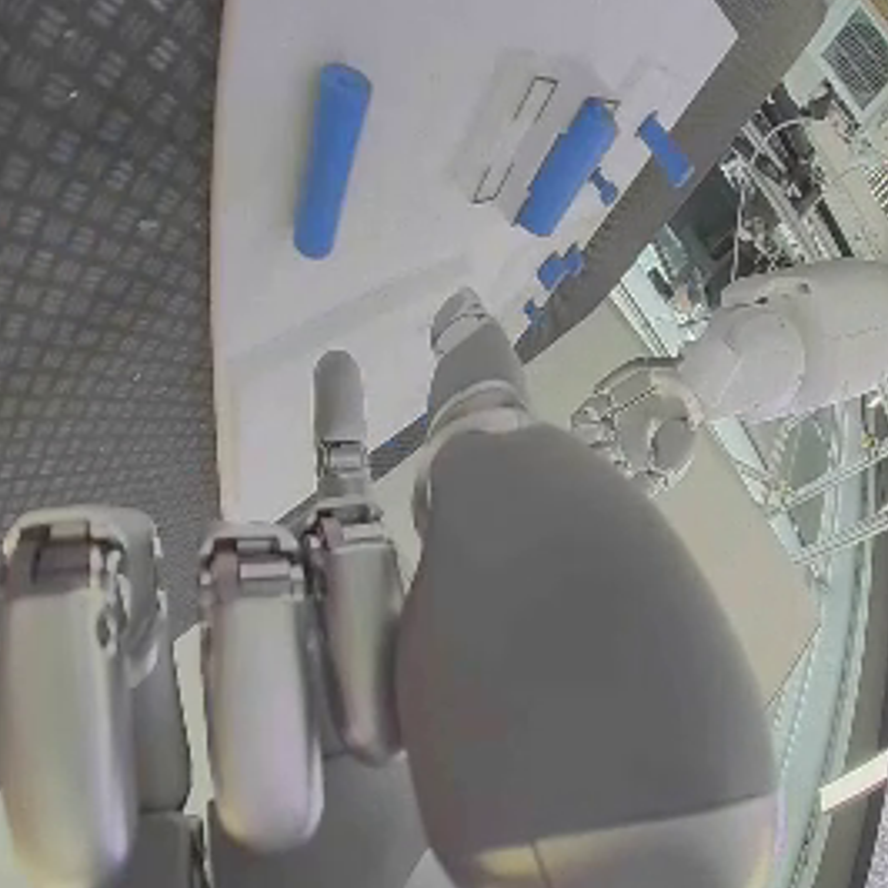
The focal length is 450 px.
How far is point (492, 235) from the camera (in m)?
0.25
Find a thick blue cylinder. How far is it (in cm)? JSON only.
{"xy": [338, 91], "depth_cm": 9.8}
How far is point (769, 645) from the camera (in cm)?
113.6
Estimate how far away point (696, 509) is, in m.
1.18
